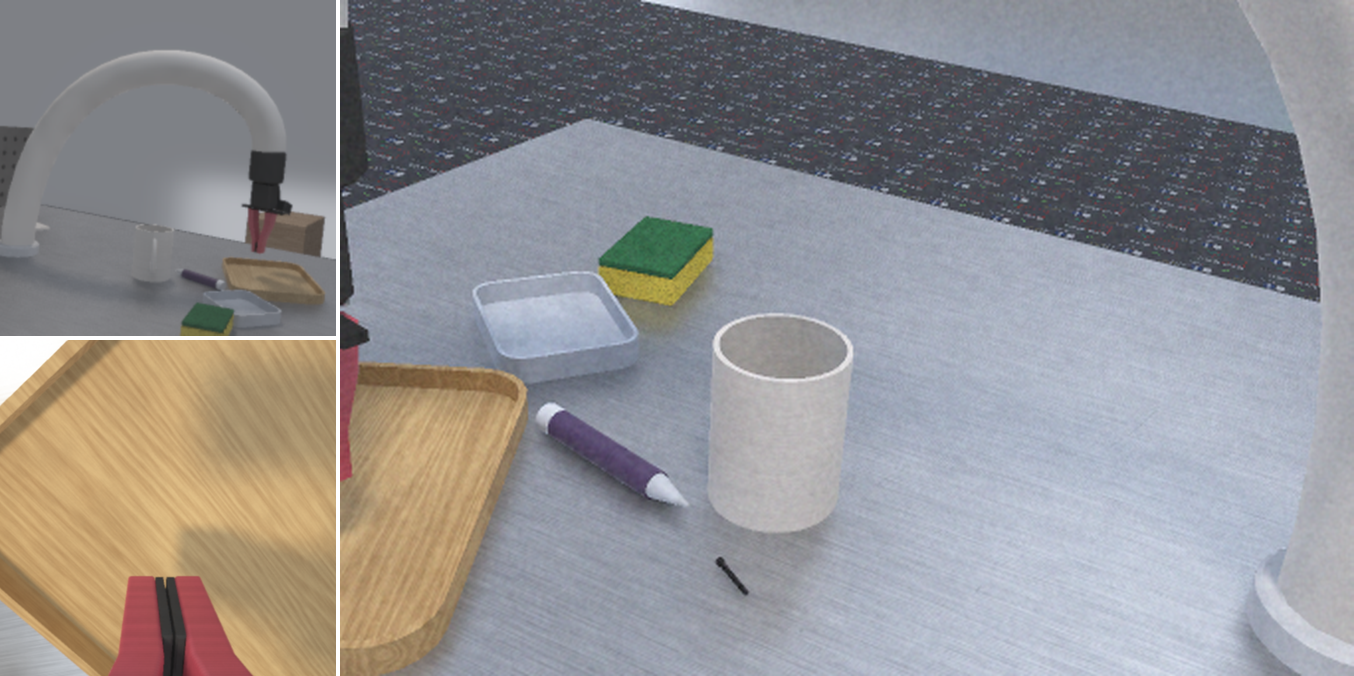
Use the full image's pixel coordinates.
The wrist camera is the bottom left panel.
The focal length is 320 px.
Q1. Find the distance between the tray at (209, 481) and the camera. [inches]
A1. The tray at (209, 481) sits 5.1 inches from the camera.

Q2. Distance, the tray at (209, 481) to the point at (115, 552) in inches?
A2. Going straight from the tray at (209, 481) to the point at (115, 552) covers 2.0 inches.

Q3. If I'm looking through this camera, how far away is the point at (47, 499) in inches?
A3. The range from the camera to the point at (47, 499) is 5.0 inches.

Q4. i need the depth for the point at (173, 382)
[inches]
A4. The point at (173, 382) is at a depth of 4.5 inches.

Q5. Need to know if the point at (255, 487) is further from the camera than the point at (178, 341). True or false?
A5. true

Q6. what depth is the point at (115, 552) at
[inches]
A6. Measured from the camera, the point at (115, 552) is 5.5 inches away.

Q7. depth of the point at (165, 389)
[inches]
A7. The range from the camera to the point at (165, 389) is 4.5 inches.

